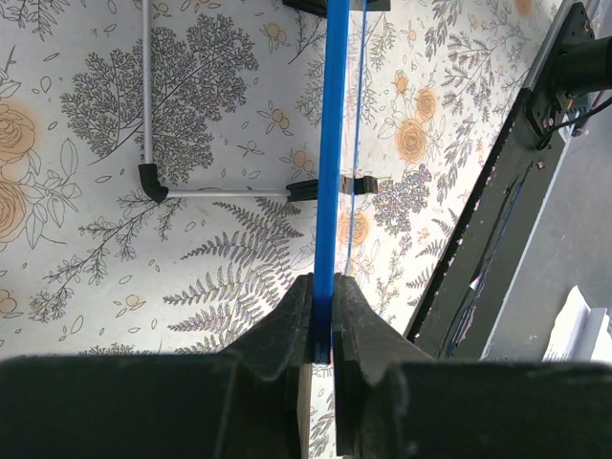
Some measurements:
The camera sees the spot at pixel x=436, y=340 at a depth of 437 mm.
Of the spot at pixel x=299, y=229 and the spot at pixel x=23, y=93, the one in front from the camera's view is the spot at pixel x=23, y=93.
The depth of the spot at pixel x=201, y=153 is 282 mm.
